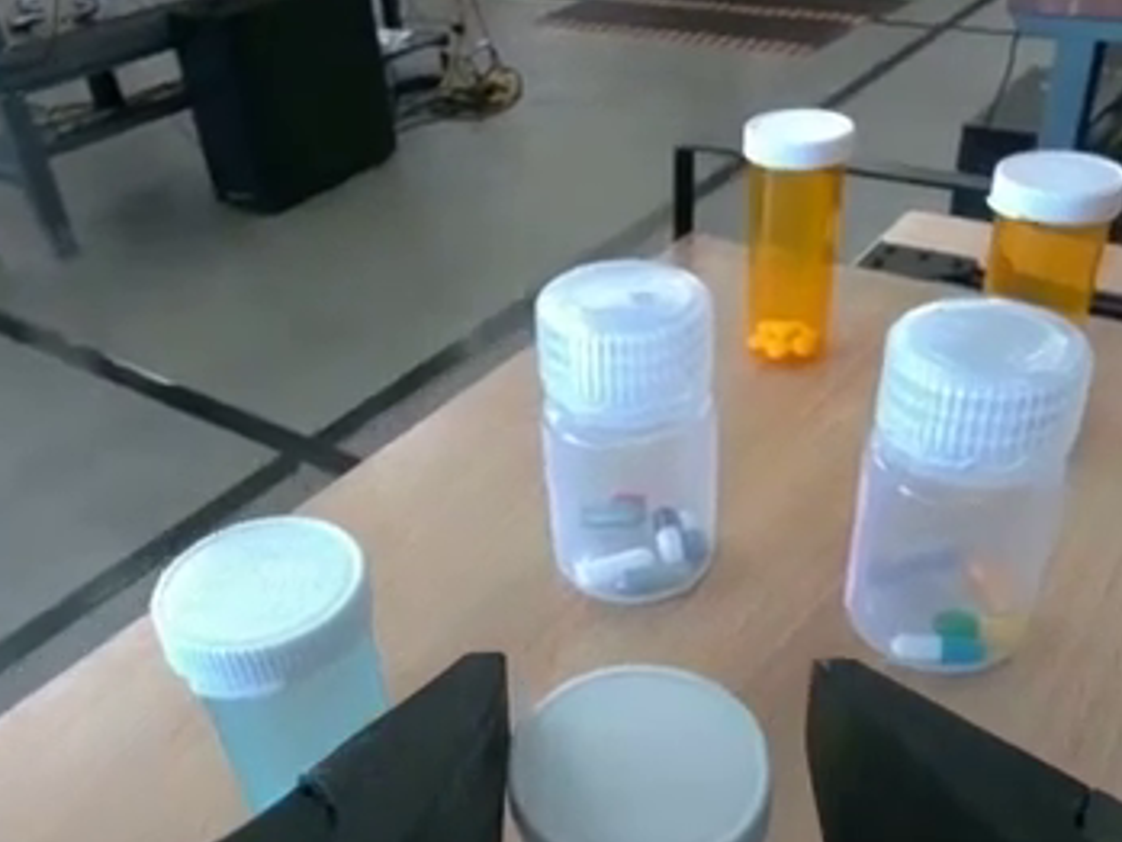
the white cap @ (258, 609) - width ... 0.026 m
depth of the white cap @ (258, 609) ... 0.124 m
